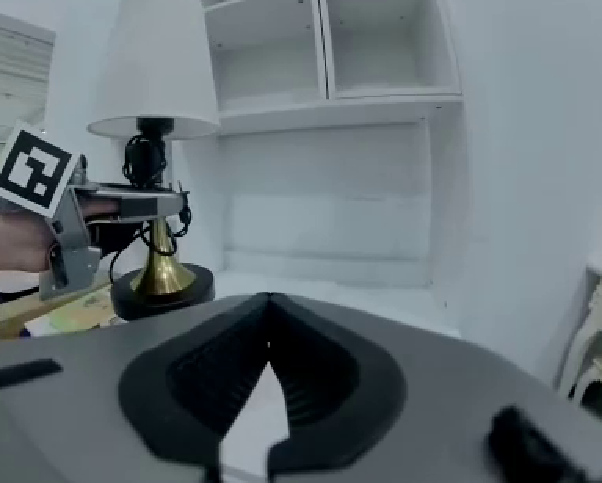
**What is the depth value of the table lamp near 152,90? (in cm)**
approximately 16.4 centimeters

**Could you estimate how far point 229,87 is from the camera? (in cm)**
approximately 68.5 centimeters

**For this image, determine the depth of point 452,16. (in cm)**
approximately 33.3 centimeters

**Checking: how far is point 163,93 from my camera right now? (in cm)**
approximately 17.0 centimeters

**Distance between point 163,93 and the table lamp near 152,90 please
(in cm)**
approximately 1.1 centimeters

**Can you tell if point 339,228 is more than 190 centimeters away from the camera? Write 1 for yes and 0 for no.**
0

